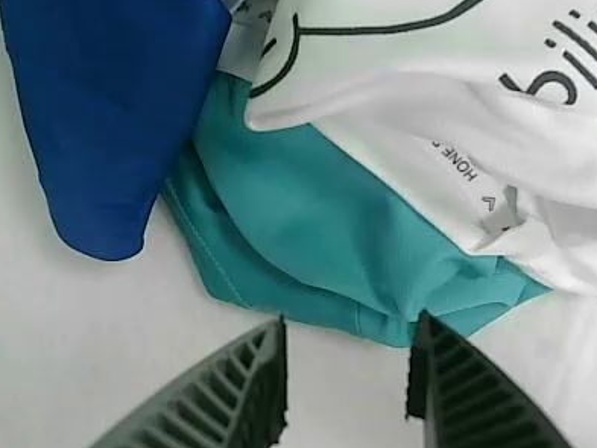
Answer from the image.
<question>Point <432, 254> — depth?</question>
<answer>21.5 cm</answer>
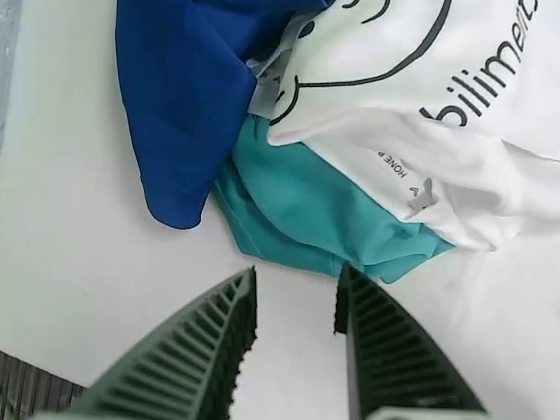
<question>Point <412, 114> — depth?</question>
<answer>17.9 cm</answer>
